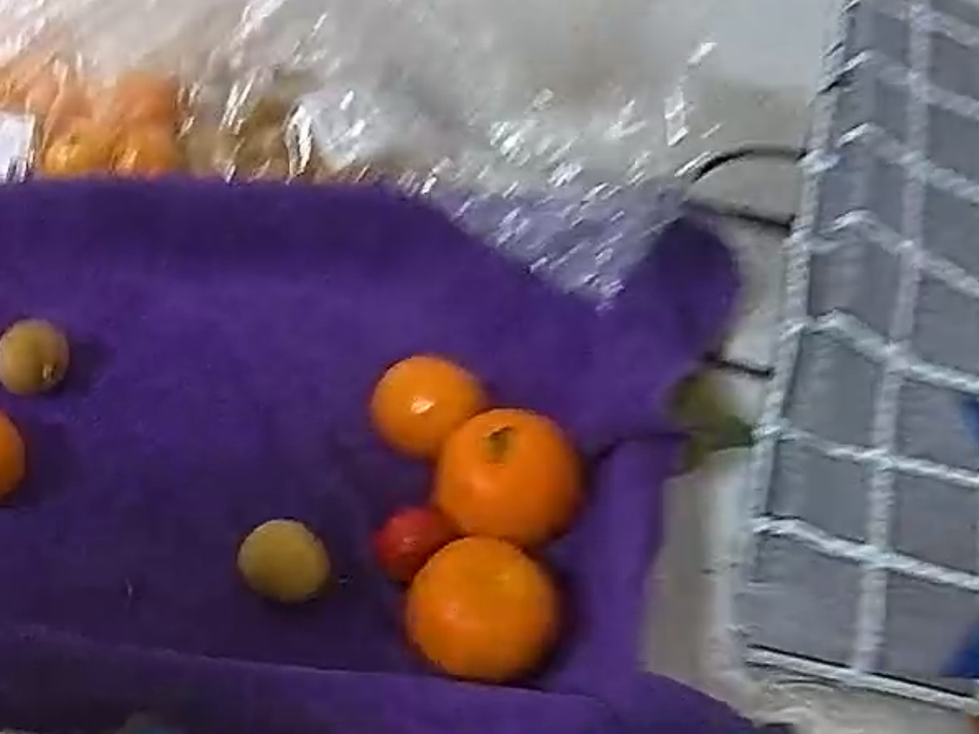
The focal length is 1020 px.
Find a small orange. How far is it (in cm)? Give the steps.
Pixel: (479, 609)
Edge pixels: (425, 564), (543, 659)
Size in the image = √((543 - 425)² + (659 - 564)²) = 151 px
Real size ≈ 4.0 cm
Distance = focal length · real size / size in the image = 1020 · 4.0 / 151 = 27.0 cm
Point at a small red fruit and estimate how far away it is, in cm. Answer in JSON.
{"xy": [415, 535], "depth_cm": 28.7}
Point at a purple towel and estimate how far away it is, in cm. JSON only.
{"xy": [232, 320], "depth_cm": 37.0}
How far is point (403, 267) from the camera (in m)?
0.374
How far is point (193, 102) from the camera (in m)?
0.427
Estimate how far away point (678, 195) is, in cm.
33.2
